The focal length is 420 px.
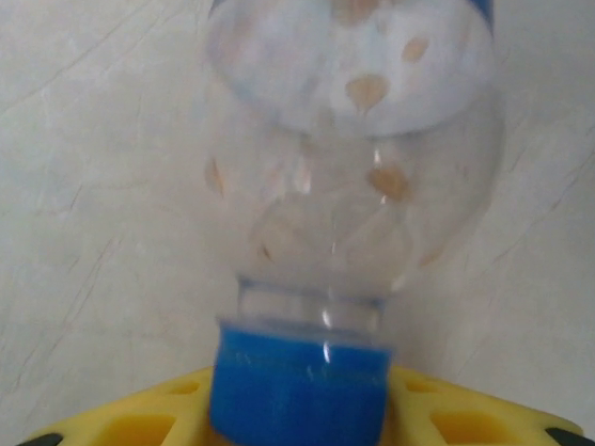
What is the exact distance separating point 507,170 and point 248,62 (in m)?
0.074

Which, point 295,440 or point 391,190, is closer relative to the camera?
point 295,440

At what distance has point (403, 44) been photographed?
0.111m

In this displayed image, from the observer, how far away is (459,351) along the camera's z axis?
95 millimetres

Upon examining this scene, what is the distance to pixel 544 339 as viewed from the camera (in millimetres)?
95

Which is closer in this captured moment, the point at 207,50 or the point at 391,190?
the point at 391,190

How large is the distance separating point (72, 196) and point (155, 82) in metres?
0.040

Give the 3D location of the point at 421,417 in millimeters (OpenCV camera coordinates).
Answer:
(20, 31, 66)

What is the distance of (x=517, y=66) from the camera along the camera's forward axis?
0.118 meters

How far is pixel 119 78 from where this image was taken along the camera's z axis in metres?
0.124

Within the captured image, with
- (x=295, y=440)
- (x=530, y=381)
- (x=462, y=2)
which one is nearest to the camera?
(x=295, y=440)

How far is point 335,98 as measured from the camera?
0.106 metres

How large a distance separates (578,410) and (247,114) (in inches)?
4.08

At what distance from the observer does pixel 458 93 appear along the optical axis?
4.41 inches

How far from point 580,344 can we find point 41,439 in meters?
0.108

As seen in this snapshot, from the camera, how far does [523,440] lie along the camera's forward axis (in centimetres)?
6.0

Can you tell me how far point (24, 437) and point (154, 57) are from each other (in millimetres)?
106

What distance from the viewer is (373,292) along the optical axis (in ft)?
0.320

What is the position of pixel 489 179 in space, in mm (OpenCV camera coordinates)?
(49, -11, 108)

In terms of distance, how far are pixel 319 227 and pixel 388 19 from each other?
6.2 centimetres

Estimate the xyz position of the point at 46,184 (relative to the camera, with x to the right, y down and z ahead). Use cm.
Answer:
(-6.9, -1.1, 11.4)

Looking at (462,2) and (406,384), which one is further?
(462,2)

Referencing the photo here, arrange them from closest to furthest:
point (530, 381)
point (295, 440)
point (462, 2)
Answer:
point (295, 440) → point (530, 381) → point (462, 2)
